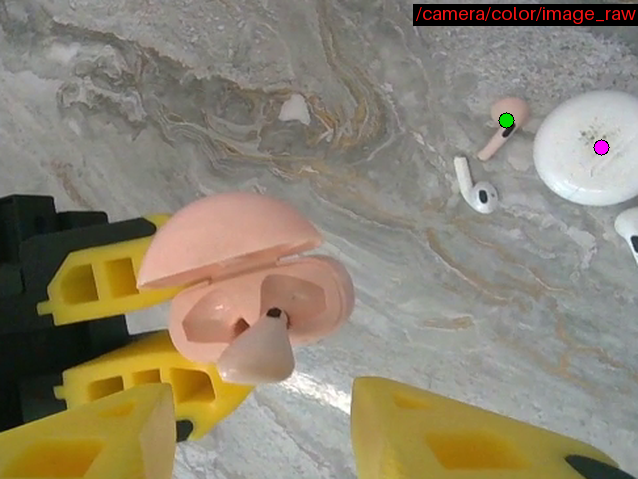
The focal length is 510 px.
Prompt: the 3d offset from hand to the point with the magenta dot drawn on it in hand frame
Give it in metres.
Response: Move the gripper 0.143m to the right, 0.005m up and 0.133m forward.

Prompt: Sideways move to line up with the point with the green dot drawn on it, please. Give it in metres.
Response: Approximately 0.116m to the right.

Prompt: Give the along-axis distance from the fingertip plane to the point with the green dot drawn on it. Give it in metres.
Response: 0.164m forward.

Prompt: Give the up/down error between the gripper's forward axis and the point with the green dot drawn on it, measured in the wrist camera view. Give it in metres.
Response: Estimate: 0.008m up.

